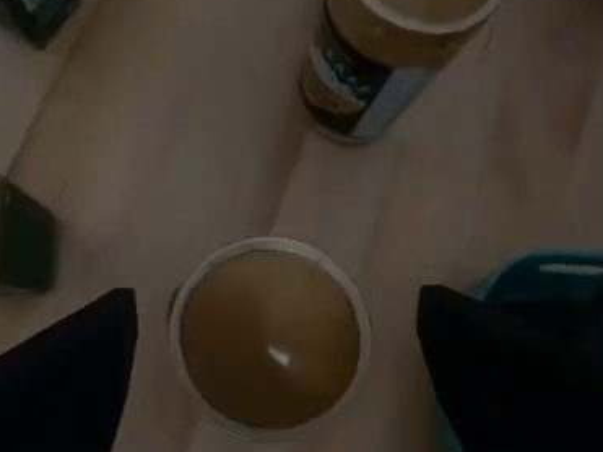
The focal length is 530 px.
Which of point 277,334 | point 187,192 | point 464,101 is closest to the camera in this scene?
point 277,334

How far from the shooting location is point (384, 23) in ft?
0.590

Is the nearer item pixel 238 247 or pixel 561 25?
pixel 238 247

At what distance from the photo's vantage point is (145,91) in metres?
0.275

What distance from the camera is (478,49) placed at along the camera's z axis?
30.9cm

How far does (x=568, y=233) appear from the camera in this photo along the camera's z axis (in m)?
0.297

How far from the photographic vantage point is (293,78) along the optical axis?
289 millimetres

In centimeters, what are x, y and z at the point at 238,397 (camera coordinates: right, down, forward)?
(-1.8, 4.9, 15.0)

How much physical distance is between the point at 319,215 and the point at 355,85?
0.078m

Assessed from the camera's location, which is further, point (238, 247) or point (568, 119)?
point (568, 119)

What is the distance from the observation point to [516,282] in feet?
0.784

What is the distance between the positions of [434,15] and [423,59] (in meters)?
0.017

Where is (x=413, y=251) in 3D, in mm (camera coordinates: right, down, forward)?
(57, 13, 282)

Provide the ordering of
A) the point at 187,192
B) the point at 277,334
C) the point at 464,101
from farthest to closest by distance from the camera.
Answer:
the point at 464,101 > the point at 187,192 > the point at 277,334

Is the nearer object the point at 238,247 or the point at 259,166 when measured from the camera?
the point at 238,247

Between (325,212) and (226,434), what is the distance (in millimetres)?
121

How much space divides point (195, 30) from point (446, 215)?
0.169 m

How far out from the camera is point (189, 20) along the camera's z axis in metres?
0.286

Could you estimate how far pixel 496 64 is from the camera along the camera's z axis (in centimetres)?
30.9

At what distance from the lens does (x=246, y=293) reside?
156mm

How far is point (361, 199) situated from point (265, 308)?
0.138m

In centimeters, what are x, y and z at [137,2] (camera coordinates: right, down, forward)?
(-9.2, -12.5, 28.4)

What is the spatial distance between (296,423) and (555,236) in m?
0.204
